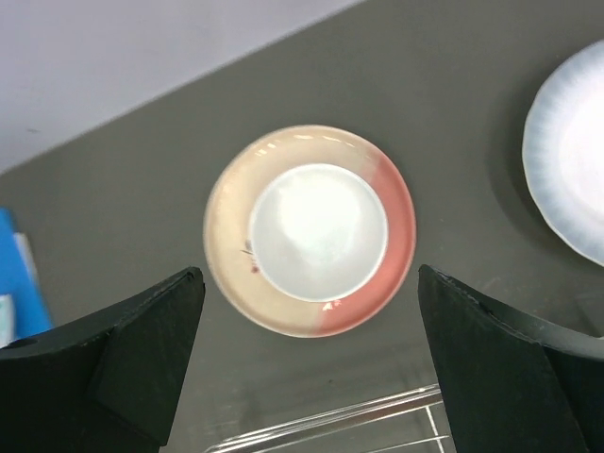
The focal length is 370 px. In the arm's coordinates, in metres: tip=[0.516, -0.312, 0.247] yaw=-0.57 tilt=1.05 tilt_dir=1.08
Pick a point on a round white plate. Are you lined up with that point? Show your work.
Round white plate: at (562, 146)
Where the gripper would land if lowered vertically: (339, 283)
Offset right in the image ≈ 0.195 m
Offset up in the image ≈ 0.117 m
Image right, in the arm's axes = (cos(yaw), sin(yaw)) = (cos(-0.57), sin(-0.57)) = (0.842, -0.540)
Image up, in the arm's axes = (-sin(yaw), cos(yaw)) = (0.540, 0.842)
Move = offset right × image right + offset up × image up = 0.195 × (0.842, -0.540) + 0.117 × (0.540, 0.842) = (0.227, -0.007) m
Goal = tip + move = (0.516, -0.312) + (0.227, -0.007) = (0.743, -0.319) m
Length of the move = √(0.227² + (-0.007)²) = 0.227 m
Lined up (within 0.02 m)? 0.227 ≥ 0.02, so no
